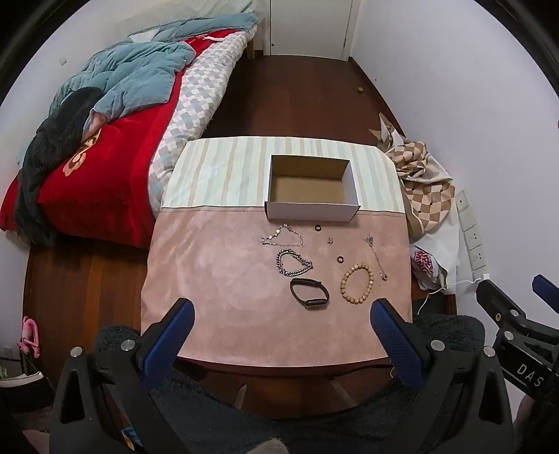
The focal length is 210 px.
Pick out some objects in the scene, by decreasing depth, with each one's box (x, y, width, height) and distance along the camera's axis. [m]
brown checkered cloth: [369, 114, 86, 122]; 0.740 m
open cardboard box: [265, 155, 95, 67]; 0.465 m
silver chain bracelet: [276, 249, 37, 28]; 0.398 m
black fitness band: [290, 278, 39, 32]; 0.363 m

